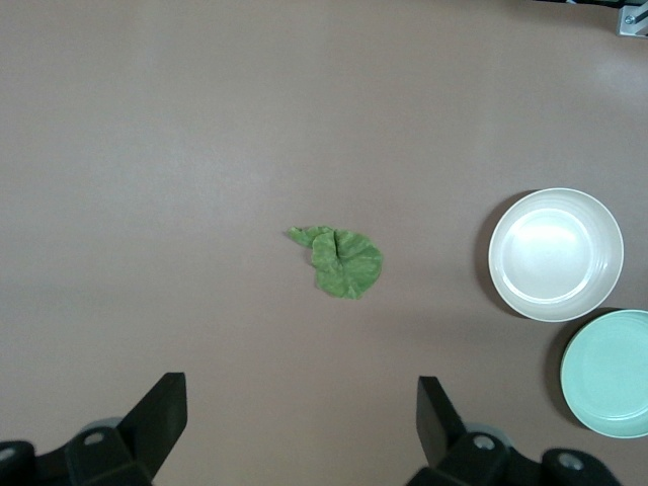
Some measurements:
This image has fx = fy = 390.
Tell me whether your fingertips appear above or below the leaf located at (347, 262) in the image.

below

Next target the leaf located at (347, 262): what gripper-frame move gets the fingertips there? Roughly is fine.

40 millimeters to the right / 3 millimeters up / 422 millimeters forward

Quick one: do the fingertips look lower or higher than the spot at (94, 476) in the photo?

higher

